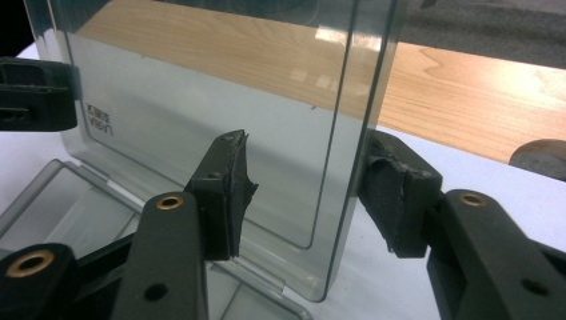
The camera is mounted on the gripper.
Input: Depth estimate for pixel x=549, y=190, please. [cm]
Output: approx. 14.9 cm
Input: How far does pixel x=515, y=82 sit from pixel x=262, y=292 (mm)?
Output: approx. 225 mm
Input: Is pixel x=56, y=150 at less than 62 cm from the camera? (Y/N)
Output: Y
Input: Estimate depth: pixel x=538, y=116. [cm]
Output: approx. 19.0 cm
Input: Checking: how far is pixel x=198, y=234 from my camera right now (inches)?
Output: approx. 2.5 in
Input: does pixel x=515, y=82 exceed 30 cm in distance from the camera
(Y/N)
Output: N
